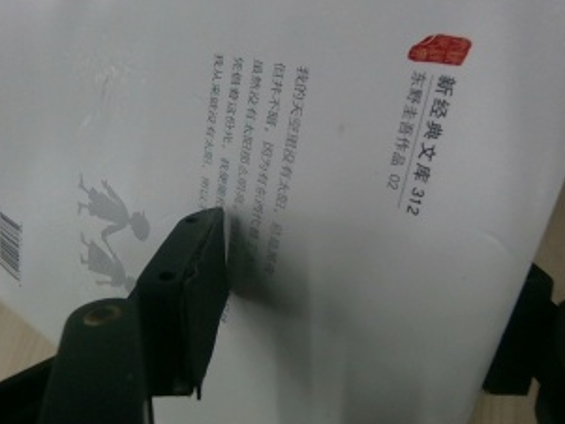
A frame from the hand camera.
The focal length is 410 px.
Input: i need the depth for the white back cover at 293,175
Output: 9.2 centimetres.
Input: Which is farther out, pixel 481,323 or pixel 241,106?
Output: Pixel 241,106.
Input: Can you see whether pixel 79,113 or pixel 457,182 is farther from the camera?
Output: Pixel 79,113.
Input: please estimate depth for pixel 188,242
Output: 8.6 centimetres.
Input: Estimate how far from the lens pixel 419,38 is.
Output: 7.6 centimetres.
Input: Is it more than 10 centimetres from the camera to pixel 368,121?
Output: No.
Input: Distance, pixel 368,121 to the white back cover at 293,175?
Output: 2.1 centimetres.
